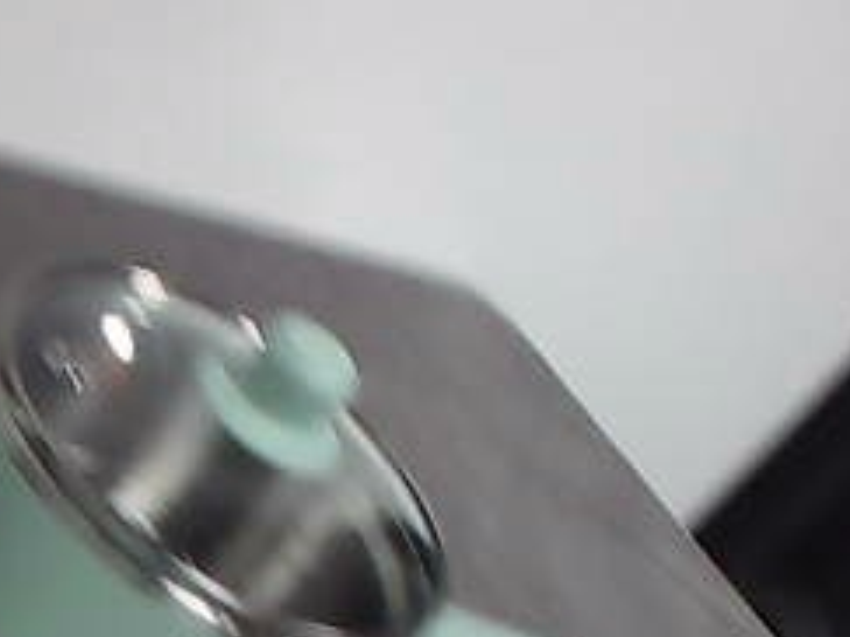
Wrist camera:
<question>camera to the lid at [197, 432] distance pls
[millimetres] Tell me briefly.</question>
<answer>449 millimetres.</answer>
<question>Okay, and how long is the lid at [197, 432] in millimetres? Tell me briefly.</question>
<answer>150 millimetres.</answer>
